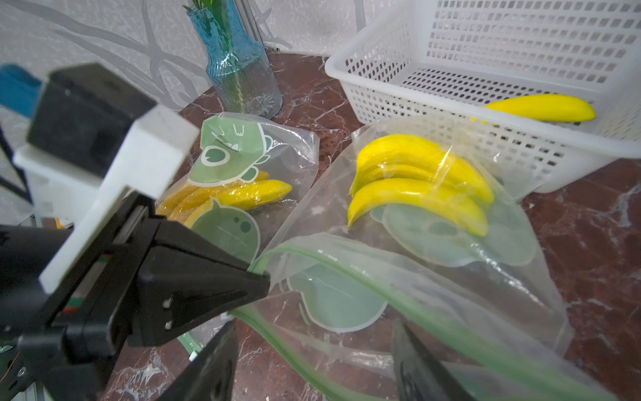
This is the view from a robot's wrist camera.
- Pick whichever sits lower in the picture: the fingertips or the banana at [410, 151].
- the fingertips
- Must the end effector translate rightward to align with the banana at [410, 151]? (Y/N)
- Y
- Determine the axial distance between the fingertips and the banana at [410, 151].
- 19.7 cm
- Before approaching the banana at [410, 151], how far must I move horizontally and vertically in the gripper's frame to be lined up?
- 11.1 cm right and 2.0 cm up
